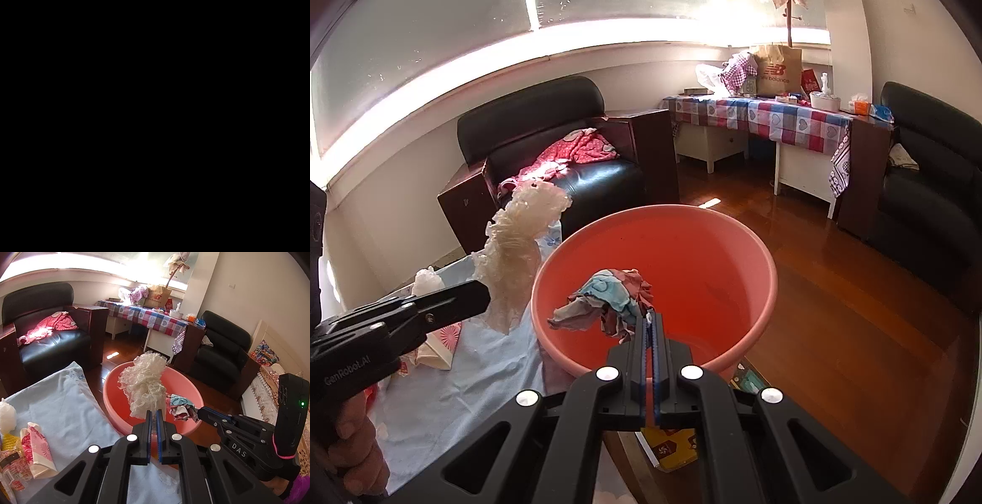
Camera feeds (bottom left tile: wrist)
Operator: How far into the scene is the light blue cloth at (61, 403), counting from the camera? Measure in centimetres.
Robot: 20.1 cm, roughly.
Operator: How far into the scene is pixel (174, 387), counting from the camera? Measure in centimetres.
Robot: 35.8 cm, roughly.
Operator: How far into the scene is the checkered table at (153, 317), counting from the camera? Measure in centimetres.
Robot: 126.7 cm, roughly.
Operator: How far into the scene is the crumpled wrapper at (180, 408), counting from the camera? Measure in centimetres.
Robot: 17.1 cm, roughly.
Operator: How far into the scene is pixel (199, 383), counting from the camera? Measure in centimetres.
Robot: 132.6 cm, roughly.
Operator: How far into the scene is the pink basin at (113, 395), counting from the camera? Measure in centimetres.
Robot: 27.5 cm, roughly.
